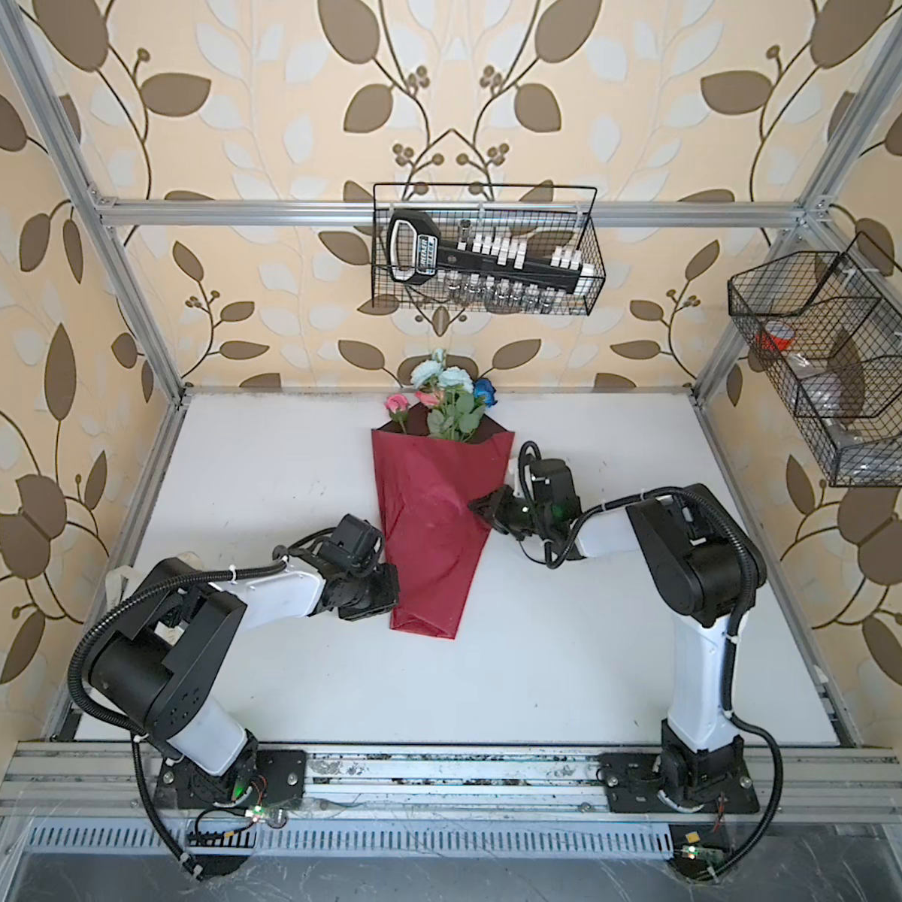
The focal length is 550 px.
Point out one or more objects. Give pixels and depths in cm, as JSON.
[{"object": "black tool in basket", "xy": [417, 252], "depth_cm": 87.7}]
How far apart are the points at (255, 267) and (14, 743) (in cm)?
84.5
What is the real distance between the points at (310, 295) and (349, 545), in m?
0.549
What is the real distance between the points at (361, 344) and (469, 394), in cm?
25.2
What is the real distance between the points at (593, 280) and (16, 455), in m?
0.887
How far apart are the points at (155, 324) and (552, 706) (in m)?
1.023
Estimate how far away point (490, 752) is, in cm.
77.8
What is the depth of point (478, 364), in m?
1.222
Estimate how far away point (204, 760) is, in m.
0.599
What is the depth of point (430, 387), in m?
1.179
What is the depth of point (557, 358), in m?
1.198
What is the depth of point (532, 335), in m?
1.159
